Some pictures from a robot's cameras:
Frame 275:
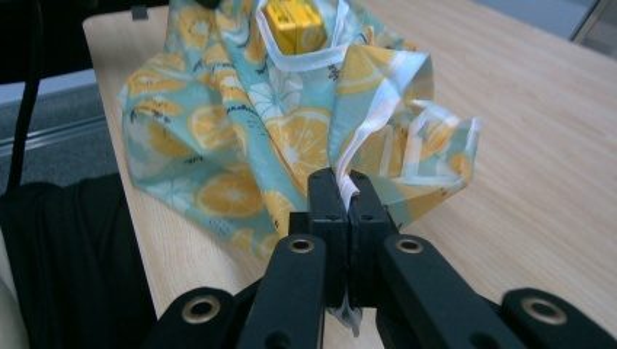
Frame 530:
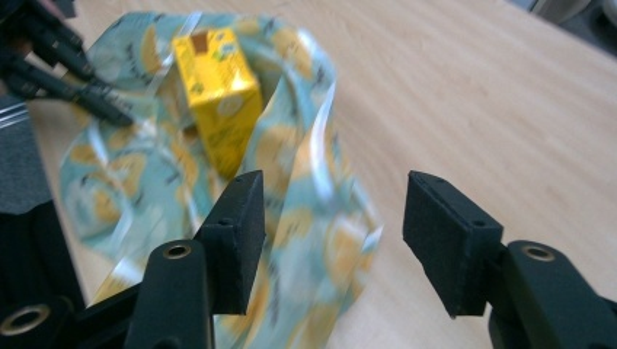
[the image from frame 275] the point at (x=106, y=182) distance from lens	12.3 inches
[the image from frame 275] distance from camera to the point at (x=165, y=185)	8.9 inches
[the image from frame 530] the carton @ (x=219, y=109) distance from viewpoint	7.2 inches
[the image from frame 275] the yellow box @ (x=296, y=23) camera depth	7.4 inches
